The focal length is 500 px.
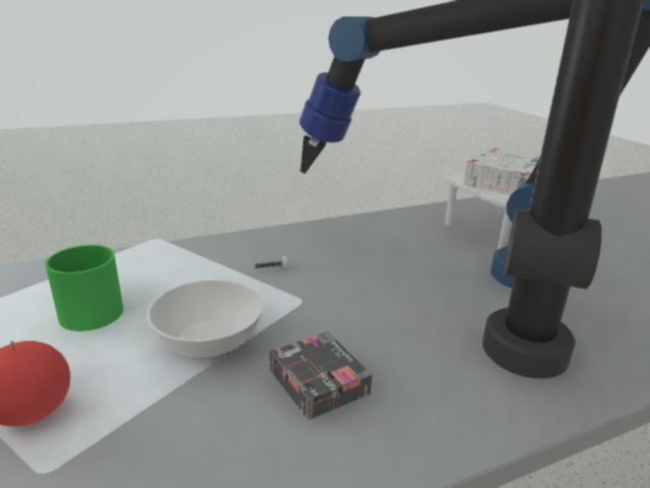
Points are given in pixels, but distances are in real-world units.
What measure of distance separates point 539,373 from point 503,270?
20.2cm

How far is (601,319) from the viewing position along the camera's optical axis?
63.4 cm

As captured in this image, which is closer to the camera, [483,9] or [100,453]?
[100,453]

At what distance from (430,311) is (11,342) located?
1.481 ft

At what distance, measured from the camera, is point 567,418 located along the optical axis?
478mm

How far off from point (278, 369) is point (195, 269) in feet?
0.882

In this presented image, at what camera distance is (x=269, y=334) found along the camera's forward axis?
58.3 cm

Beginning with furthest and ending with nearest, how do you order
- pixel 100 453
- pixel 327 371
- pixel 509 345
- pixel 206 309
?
pixel 206 309
pixel 509 345
pixel 327 371
pixel 100 453

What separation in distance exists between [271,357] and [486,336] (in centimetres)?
23.6

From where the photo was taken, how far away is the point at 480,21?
0.614m

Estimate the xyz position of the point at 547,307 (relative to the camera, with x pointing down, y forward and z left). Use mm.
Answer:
(64, 509, -225)

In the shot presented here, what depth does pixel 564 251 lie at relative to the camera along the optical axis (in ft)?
1.556

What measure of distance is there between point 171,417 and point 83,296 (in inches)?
7.40

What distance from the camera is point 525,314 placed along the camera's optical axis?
0.520 m

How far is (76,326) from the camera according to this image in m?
0.574

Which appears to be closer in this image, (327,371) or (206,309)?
(327,371)

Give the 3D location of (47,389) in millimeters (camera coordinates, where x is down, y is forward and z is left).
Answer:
(124, 429, 237)

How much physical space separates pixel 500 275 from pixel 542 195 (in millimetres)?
243

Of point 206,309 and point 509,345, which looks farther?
point 206,309

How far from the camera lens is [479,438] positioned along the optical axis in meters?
0.452

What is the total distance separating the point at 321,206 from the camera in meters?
2.890

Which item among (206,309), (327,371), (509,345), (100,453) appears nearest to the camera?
(100,453)

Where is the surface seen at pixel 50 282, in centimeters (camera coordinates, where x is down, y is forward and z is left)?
(4.2, 56.1, 30.6)
